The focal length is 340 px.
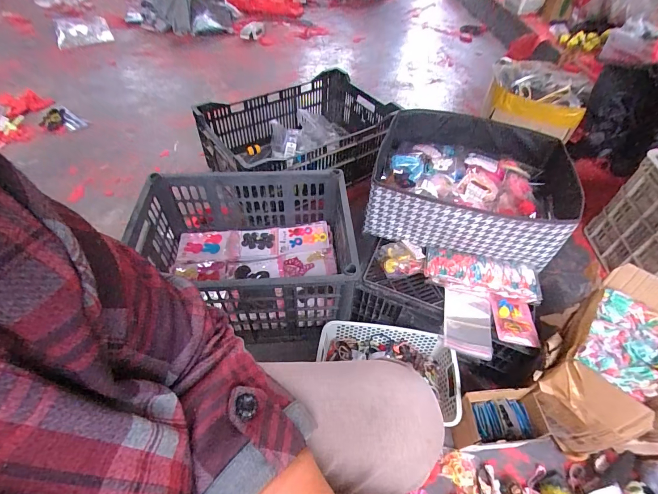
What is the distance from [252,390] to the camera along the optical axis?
281 mm

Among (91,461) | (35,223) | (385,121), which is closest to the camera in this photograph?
(35,223)

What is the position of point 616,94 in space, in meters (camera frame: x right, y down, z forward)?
(0.959, -0.510, 1.133)

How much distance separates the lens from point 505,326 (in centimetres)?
68.3

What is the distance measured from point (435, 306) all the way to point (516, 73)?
43.38 inches

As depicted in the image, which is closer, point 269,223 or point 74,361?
point 74,361

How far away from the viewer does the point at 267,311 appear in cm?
75.7

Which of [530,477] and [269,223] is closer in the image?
[530,477]

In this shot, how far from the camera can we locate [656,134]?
3.762 ft

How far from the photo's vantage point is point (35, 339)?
14.8cm

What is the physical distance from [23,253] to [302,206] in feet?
2.72

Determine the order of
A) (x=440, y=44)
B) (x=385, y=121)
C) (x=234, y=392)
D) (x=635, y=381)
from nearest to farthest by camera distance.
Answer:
(x=234, y=392) → (x=635, y=381) → (x=385, y=121) → (x=440, y=44)

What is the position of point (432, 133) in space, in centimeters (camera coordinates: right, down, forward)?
(27.3, -30.1, 90.0)

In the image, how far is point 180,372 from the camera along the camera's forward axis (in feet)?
0.90

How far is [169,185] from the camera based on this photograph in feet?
2.80

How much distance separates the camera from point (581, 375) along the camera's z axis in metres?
0.58

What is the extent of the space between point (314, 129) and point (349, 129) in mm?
200

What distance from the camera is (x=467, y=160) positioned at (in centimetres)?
83.4

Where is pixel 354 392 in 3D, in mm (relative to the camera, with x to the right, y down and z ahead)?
(24, 136, 318)

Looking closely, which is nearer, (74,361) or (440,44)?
(74,361)

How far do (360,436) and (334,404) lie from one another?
3.5 cm

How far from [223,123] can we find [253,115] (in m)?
0.13

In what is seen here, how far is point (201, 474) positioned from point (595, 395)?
2.115 ft
